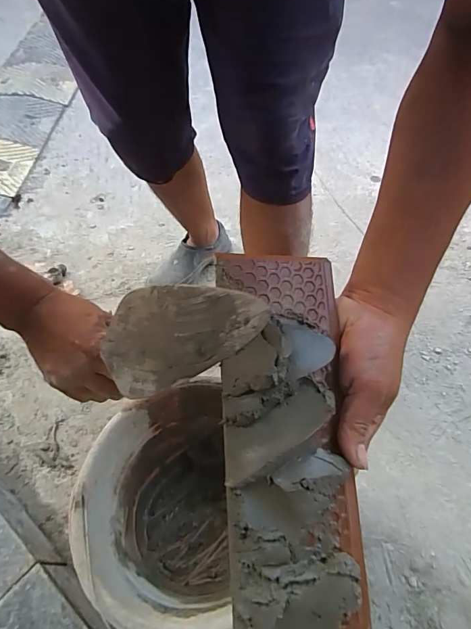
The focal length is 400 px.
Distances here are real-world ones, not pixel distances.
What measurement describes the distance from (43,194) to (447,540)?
51.54 inches

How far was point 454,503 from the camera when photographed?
64.1cm

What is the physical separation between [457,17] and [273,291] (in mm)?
237

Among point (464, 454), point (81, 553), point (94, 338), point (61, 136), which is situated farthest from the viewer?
point (61, 136)

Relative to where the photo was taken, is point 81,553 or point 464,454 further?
point 464,454

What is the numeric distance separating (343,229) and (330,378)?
91.1 centimetres

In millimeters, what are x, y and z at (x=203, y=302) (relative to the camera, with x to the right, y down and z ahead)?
(-22, -8, 283)

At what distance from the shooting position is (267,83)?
0.49 meters

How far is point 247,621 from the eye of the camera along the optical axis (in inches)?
8.96

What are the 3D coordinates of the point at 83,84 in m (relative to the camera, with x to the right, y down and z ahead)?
(-0.216, -0.331, 0.589)

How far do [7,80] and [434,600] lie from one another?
6.449 feet

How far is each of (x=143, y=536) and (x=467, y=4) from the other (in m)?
0.71

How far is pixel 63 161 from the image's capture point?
4.313 feet

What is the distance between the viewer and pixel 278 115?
50.4 centimetres

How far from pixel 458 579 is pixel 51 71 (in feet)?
6.39

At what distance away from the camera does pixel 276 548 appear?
239 mm

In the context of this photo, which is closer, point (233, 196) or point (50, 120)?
point (233, 196)

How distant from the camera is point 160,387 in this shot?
29.6cm

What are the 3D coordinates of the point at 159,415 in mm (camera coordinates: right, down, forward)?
(-107, 144, 574)

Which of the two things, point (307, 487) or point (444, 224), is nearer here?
point (307, 487)

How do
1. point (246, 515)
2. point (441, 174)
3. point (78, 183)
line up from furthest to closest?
point (78, 183), point (441, 174), point (246, 515)

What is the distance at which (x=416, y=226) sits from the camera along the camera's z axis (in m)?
0.29

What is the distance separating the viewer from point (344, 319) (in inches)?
11.50
